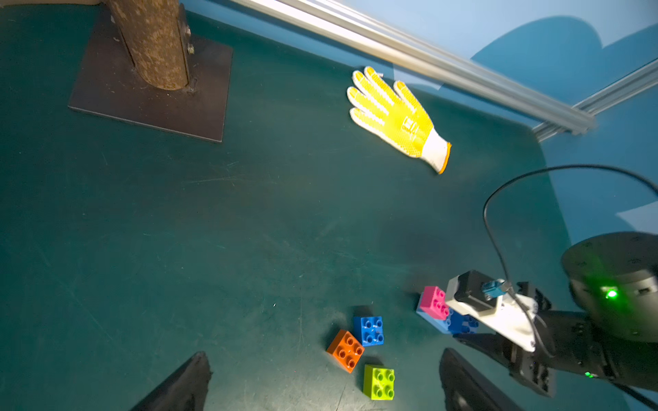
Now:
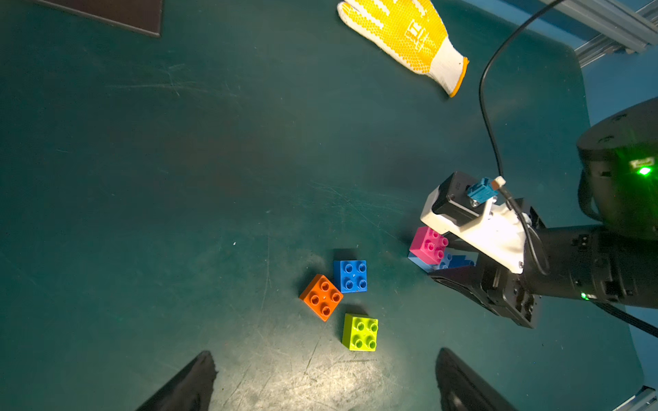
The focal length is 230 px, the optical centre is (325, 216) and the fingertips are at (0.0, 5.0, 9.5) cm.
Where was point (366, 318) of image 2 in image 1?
[384, 369]
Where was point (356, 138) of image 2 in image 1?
[368, 212]
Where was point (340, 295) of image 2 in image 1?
[362, 348]
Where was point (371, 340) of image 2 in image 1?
[389, 389]
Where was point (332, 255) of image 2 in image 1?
[352, 311]
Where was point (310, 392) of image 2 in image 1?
out of view
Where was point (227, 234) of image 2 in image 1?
[269, 297]
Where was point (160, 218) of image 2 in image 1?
[217, 286]
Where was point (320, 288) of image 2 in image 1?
[346, 343]
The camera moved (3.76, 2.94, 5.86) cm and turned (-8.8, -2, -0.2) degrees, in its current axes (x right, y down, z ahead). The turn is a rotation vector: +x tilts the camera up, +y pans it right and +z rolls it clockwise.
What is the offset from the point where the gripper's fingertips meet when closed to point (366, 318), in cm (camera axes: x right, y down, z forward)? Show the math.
In image 1: (384, 369)
Lens distortion: small
Corrected for the turn = (384, 369) rotated by (8.8, 2, 0.2) degrees = (387, 324)
Disparity in x = 387 - 366 = 21 px
Pixels from centre = 387 - 325 = 62 px
Depth = (focal length * move right - pixels from centre * move ahead) / disparity = (230 * 3.76 - 62 * 5.86) / 21 = (864.8 - 363.32) / 21 = 501.48 / 21 = 23.9 cm
Right of the camera ~ 4.3 cm
Down from the camera ~ 9.9 cm
Offset = (right, down, depth) - fingertips = (4.3, 9.9, 23.9) - (0.0, 5.0, 9.5) = (4.3, 4.9, 14.4) cm
Is that point where the fingertips would close? no
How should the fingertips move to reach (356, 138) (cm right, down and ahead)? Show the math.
In image 1: (368, 212)
Lens distortion: small, but non-square pixels can throw off triangulation
Depth ~ 28.3 cm
Right of the camera ~ 3.8 cm
Down from the camera ~ -8.9 cm
Offset = (right, down, depth) - fingertips = (3.8, -8.9, 28.3) - (0.0, 5.0, 9.5) = (3.8, -13.9, 18.8) cm
Is that point where the fingertips would close? no
